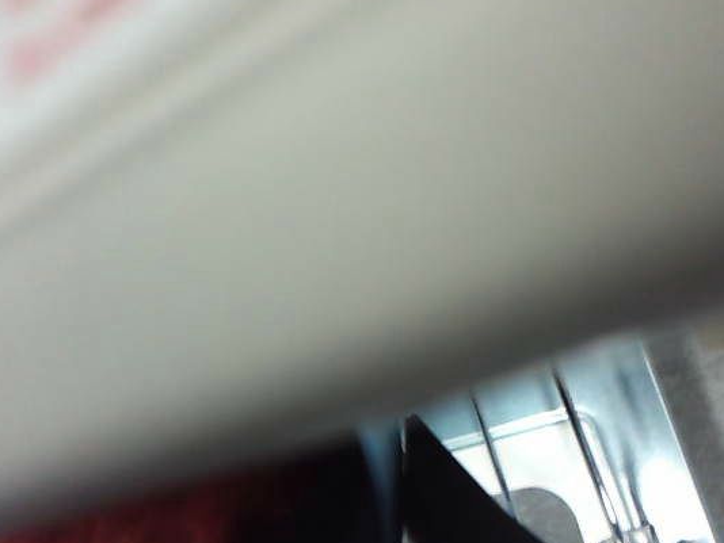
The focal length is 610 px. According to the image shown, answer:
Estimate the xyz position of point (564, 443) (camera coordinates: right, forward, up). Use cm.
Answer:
(5.6, 16.6, -4.8)

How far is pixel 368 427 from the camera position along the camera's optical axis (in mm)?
83

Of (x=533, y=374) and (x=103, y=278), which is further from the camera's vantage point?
(x=533, y=374)

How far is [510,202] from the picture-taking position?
0.046m

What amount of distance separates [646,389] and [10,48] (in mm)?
154

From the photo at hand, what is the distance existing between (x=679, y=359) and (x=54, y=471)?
182 millimetres

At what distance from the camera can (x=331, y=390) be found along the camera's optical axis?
58mm

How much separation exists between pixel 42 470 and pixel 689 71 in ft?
0.224

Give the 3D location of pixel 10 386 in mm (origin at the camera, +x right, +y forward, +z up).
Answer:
(-32, 58, -11)

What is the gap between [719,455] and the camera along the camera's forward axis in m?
0.182

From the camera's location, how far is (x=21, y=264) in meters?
0.058

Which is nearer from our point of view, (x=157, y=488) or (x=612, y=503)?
(x=157, y=488)

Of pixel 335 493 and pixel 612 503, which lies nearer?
pixel 335 493

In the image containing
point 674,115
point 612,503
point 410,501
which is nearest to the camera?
point 674,115

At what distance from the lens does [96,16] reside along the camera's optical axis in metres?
0.065

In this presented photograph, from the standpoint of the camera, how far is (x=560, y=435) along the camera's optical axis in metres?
0.167

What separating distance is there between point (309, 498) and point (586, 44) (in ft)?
0.232

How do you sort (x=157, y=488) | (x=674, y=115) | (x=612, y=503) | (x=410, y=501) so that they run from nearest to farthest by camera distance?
1. (x=674, y=115)
2. (x=157, y=488)
3. (x=410, y=501)
4. (x=612, y=503)

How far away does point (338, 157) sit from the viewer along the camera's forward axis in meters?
0.049

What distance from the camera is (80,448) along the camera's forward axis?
0.061 metres

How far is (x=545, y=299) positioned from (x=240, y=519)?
0.154 ft

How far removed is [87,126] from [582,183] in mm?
46

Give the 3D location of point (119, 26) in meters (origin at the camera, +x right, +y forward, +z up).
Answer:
(-0.024, 0.063, 0.024)
